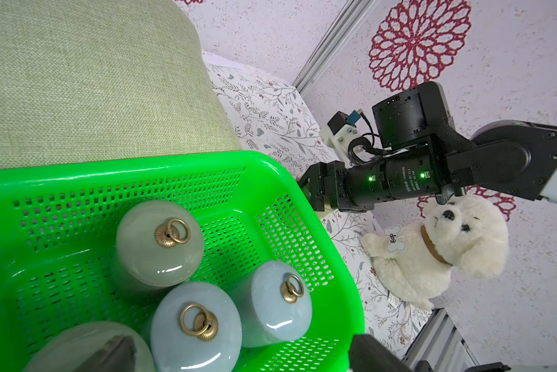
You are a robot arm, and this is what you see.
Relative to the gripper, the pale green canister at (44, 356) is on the left.
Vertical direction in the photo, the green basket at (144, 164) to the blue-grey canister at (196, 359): down.
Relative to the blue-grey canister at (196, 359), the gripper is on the right.
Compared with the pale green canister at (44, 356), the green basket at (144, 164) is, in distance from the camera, farther.
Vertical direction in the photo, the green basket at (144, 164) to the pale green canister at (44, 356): down.
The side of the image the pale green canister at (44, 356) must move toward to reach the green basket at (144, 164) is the right.
